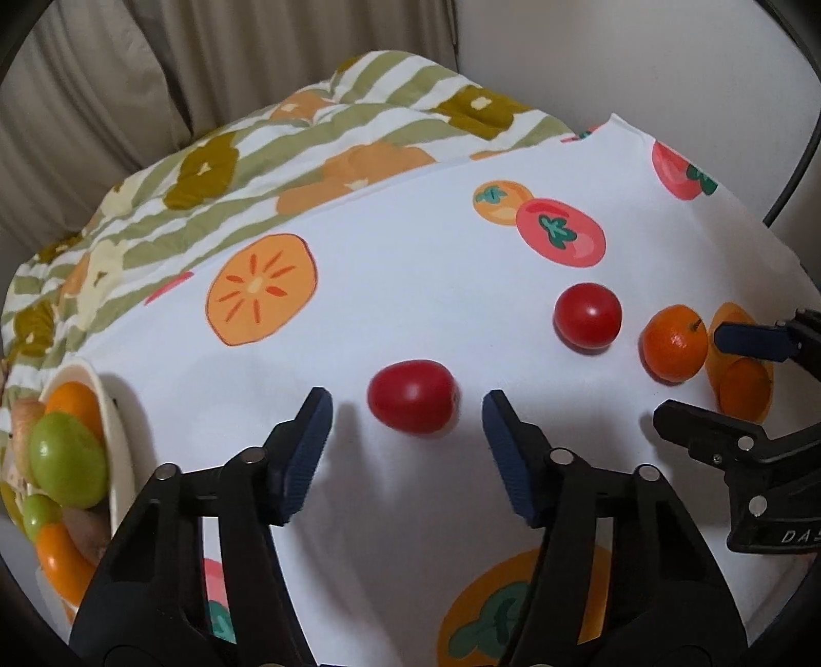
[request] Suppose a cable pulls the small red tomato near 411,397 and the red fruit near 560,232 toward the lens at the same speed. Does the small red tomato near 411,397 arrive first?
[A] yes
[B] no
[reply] A
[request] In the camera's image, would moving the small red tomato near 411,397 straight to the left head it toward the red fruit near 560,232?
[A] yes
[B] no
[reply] B
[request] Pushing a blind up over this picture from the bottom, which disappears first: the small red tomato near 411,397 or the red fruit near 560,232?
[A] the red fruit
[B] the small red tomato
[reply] B
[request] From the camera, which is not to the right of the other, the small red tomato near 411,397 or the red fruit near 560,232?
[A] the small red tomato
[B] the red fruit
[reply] A
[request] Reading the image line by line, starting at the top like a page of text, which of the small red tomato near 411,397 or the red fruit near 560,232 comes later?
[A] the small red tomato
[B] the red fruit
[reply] A
